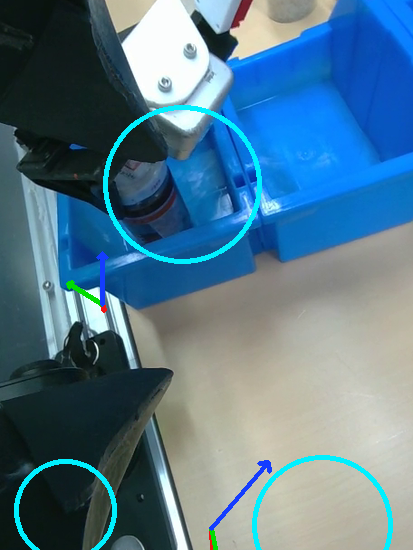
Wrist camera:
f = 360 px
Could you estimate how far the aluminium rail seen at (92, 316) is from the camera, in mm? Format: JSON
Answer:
{"estimate_mm": 373}
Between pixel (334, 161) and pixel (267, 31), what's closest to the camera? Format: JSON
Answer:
{"estimate": "pixel (334, 161)"}
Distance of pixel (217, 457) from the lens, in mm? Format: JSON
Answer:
{"estimate_mm": 297}
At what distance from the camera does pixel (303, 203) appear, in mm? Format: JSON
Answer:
{"estimate_mm": 239}
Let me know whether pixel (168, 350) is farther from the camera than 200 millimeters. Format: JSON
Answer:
{"estimate": true}
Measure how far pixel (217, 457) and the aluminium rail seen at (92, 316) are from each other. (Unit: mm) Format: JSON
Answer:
{"estimate_mm": 185}
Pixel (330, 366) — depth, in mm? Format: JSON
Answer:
{"estimate_mm": 302}
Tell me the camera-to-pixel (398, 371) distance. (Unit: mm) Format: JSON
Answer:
{"estimate_mm": 288}
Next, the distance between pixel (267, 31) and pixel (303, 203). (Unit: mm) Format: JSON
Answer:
{"estimate_mm": 360}
